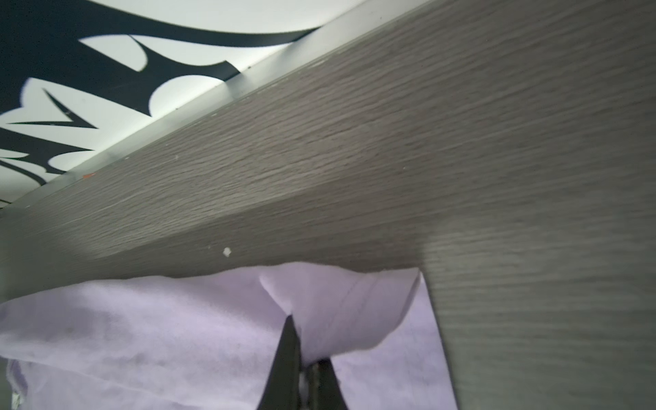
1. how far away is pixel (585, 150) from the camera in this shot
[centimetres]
10.2 cm.
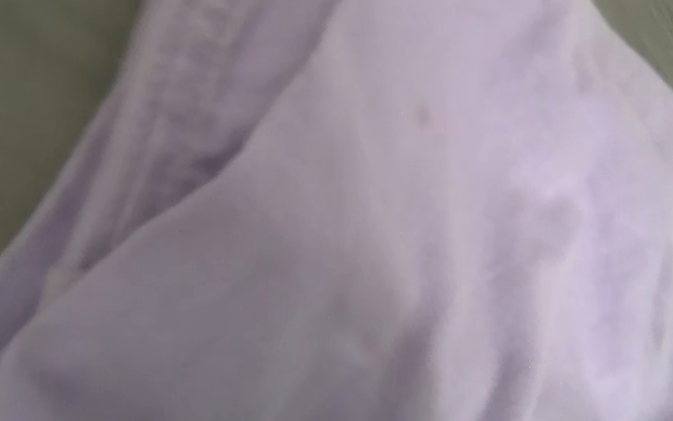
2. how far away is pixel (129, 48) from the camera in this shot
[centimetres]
9.2 cm.
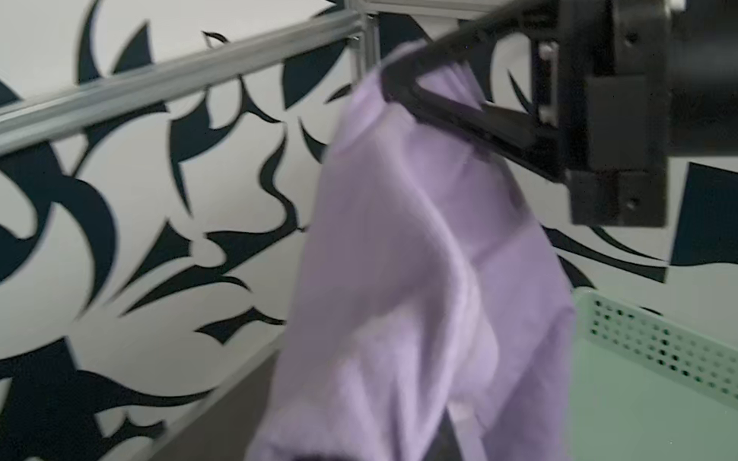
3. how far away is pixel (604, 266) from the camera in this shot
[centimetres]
70.2 cm.
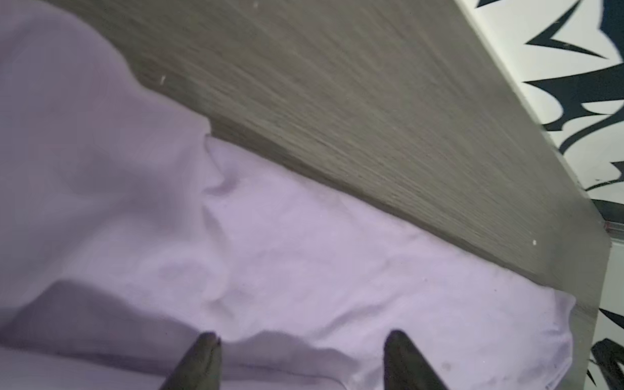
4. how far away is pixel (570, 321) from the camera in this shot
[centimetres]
55.3 cm.
